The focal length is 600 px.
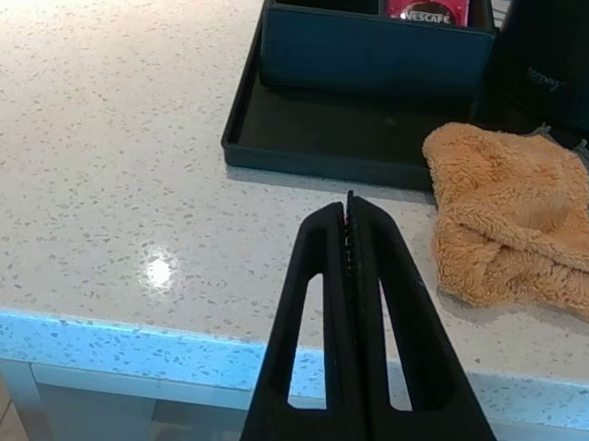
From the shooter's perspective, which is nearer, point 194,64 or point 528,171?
point 528,171

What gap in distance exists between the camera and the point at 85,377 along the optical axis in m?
0.283

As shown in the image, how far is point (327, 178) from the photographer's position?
1.153ft

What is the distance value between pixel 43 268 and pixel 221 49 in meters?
0.253

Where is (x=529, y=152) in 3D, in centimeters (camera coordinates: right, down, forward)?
(13.0, -3.8, 32.7)

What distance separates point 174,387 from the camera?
10.97 inches

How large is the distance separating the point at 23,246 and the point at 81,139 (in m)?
0.096

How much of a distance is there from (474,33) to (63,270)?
0.300 m

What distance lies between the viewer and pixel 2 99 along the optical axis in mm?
389

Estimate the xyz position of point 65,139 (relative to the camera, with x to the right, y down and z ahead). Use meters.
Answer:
(-0.141, -0.050, 0.361)

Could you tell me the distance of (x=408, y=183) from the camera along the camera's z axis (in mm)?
348

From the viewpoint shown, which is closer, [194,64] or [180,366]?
[180,366]

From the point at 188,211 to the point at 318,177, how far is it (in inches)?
3.20

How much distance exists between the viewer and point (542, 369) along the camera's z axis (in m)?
0.259

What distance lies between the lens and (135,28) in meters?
0.485

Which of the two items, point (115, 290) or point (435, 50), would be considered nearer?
point (115, 290)

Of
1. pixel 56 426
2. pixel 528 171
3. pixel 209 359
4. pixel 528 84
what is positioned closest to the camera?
pixel 209 359

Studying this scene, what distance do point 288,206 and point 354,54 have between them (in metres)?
0.143

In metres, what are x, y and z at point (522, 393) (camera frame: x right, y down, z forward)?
(0.103, 0.079, 0.261)

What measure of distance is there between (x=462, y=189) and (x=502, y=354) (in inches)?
3.47

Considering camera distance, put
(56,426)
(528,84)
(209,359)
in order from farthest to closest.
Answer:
1. (528,84)
2. (56,426)
3. (209,359)

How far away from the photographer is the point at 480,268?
27.2cm

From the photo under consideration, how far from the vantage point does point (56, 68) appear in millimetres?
423
